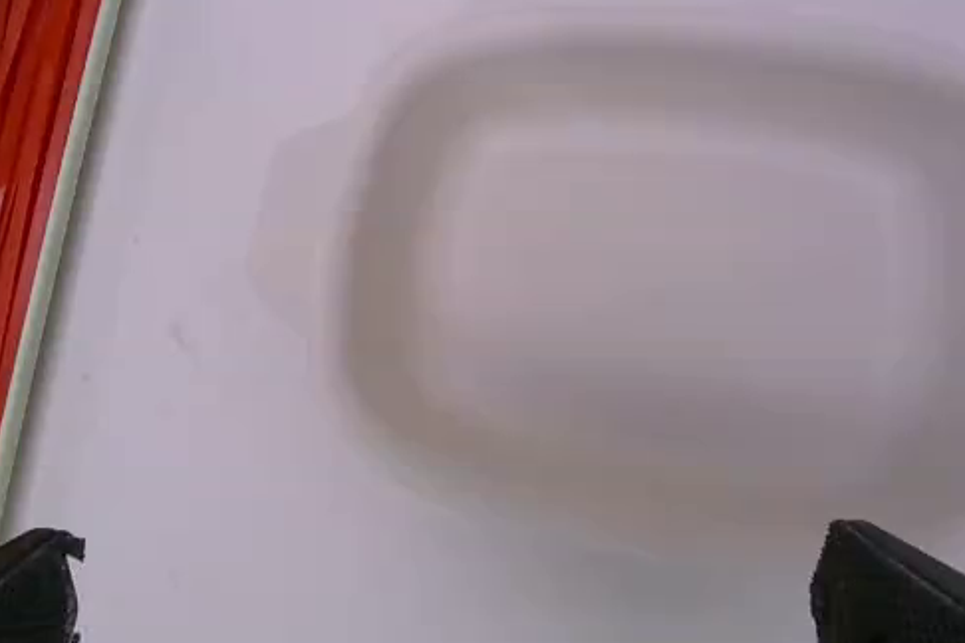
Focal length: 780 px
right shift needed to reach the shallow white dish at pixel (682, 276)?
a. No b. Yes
b

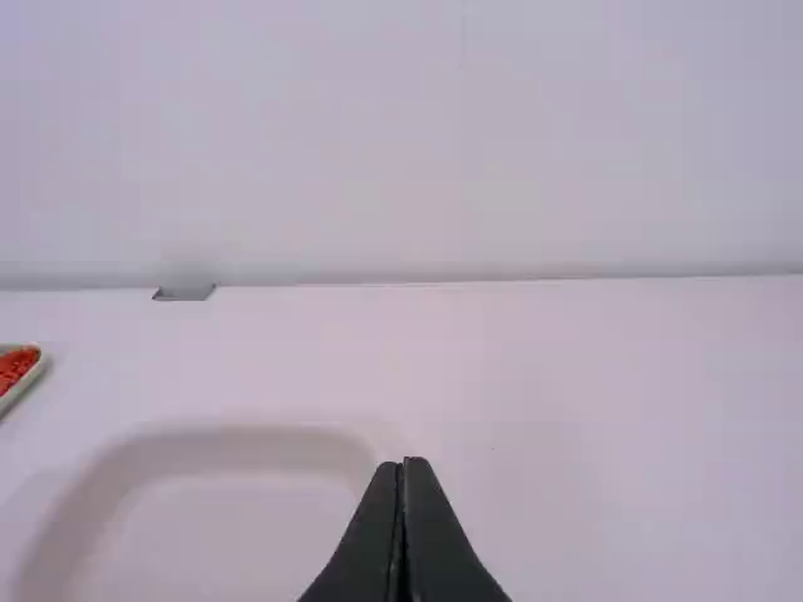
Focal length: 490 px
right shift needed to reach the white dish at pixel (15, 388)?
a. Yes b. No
b

